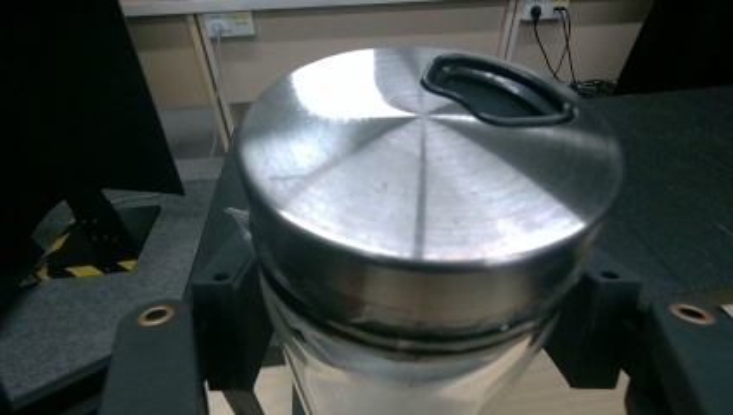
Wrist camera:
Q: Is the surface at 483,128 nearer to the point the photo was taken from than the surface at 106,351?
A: yes
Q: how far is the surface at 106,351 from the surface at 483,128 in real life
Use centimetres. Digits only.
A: 130.5
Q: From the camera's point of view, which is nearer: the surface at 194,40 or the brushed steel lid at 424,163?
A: brushed steel lid at 424,163
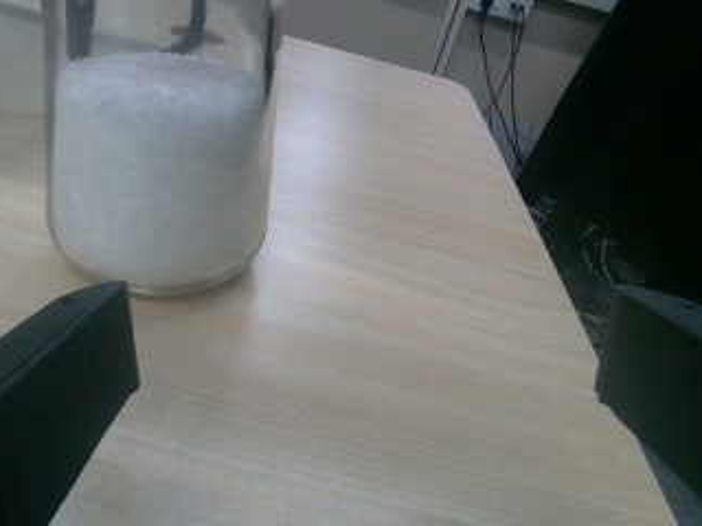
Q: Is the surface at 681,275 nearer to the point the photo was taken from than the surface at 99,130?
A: no
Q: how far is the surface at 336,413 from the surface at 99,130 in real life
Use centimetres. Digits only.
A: 12.2
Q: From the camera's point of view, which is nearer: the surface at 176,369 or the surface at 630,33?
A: surface at 176,369
